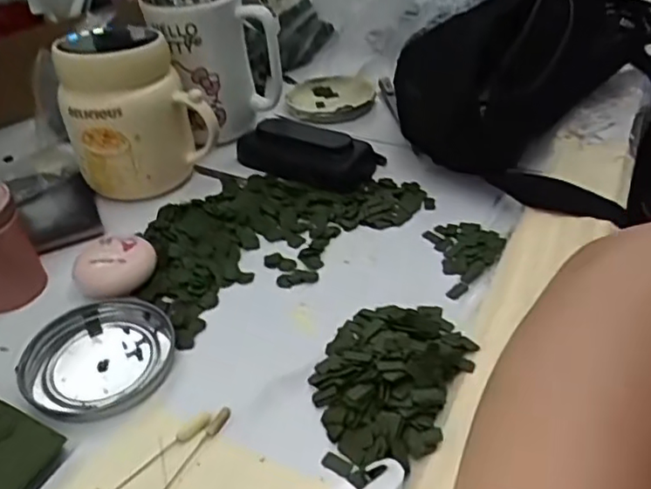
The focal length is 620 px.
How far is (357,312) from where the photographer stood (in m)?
0.354

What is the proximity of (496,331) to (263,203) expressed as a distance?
18.8 centimetres

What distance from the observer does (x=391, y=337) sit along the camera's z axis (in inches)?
12.71

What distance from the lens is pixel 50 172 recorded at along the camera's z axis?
0.487 meters

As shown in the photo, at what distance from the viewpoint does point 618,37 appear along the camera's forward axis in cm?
52.4

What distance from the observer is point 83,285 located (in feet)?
1.208

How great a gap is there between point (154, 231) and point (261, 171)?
0.103m

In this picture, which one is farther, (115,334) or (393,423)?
(115,334)

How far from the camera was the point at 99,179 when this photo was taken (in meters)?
0.444

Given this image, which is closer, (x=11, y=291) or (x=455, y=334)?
(x=455, y=334)

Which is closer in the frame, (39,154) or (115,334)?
(115,334)

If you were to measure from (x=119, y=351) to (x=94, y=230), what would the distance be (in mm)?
115

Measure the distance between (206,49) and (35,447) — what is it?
30.1cm

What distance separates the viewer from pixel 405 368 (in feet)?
0.983

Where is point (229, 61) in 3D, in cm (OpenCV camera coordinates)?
(-7.5, -14.3, 48.3)

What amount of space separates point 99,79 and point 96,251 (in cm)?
11.3

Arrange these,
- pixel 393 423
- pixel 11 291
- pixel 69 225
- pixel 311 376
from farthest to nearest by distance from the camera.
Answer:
pixel 69 225 > pixel 11 291 > pixel 311 376 > pixel 393 423

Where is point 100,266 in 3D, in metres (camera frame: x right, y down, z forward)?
(-0.133, 0.013, 0.367)

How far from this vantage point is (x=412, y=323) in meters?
0.337

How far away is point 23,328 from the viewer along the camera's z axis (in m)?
0.362

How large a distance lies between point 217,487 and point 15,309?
0.622 feet

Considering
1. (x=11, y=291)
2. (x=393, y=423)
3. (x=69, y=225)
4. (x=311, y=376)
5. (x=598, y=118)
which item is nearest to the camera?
(x=393, y=423)

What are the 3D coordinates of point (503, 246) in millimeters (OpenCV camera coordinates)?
(113, 1, 393)
